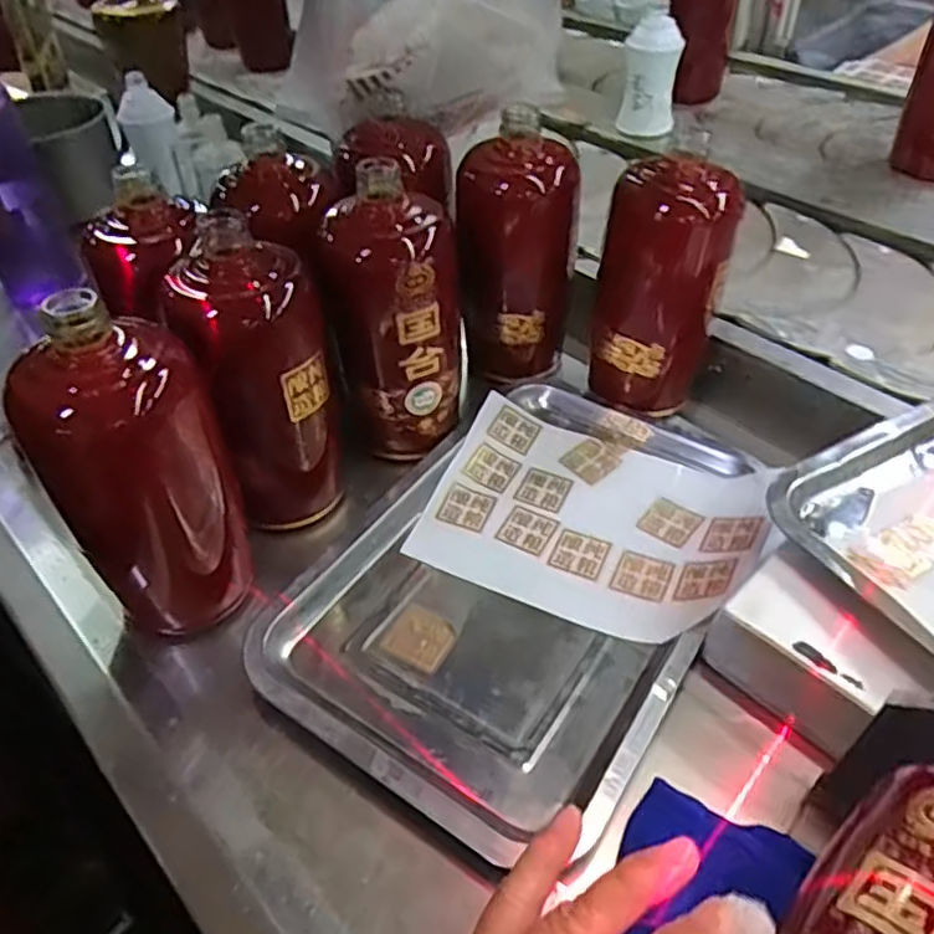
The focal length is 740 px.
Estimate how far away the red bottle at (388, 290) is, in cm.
46.5
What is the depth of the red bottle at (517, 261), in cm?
53.1
